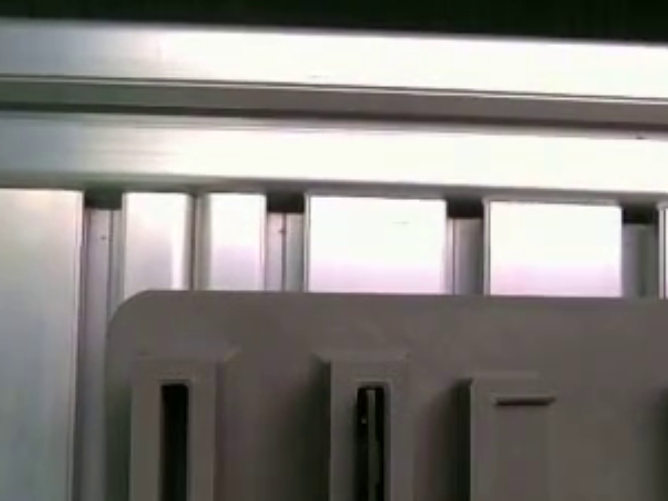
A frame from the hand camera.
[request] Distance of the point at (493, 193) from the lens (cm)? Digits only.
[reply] 19.9
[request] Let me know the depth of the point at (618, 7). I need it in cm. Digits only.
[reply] 108.4
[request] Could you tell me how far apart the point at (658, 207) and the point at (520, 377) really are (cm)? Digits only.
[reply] 5.3
